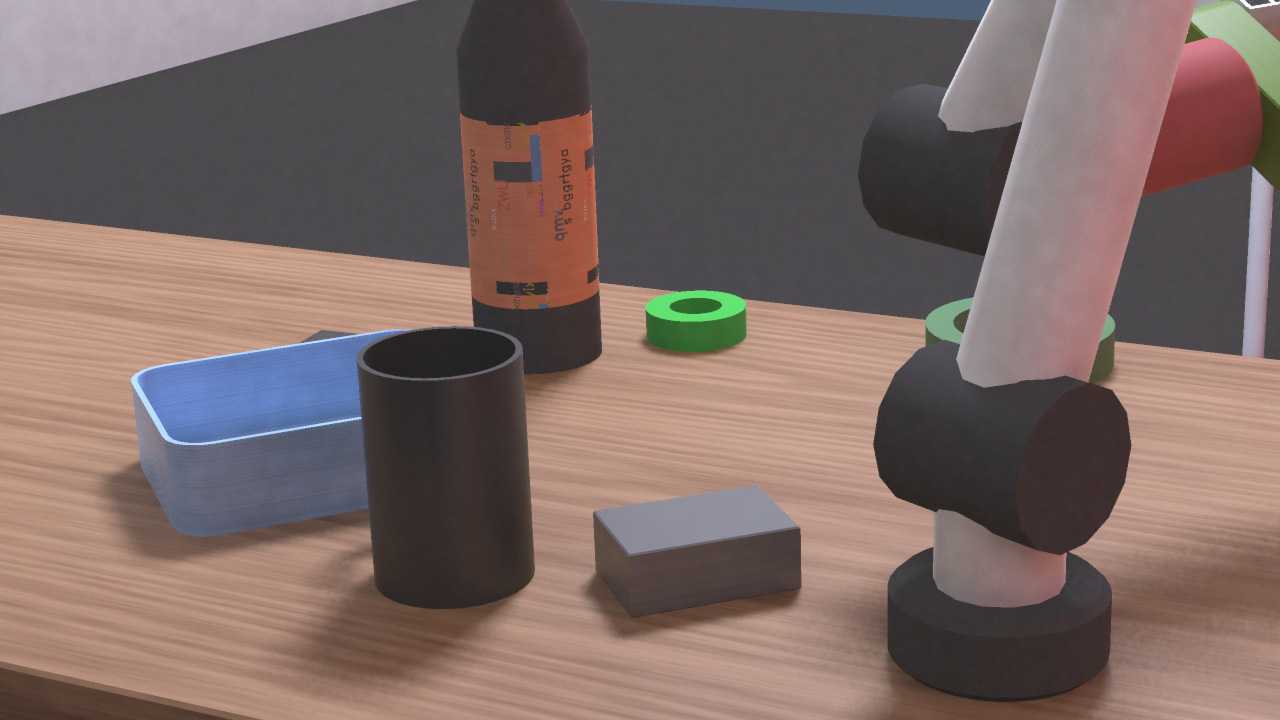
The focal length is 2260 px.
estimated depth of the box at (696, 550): 100.8 cm
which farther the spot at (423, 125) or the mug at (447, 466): The spot at (423, 125)
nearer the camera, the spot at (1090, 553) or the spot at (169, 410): The spot at (1090, 553)
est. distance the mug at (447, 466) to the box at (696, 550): 11.7 cm
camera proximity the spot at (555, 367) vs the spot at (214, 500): The spot at (214, 500)
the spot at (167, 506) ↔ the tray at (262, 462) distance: 6.0 cm
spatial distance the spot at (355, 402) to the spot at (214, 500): 16.5 cm
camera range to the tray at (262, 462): 111.1 cm
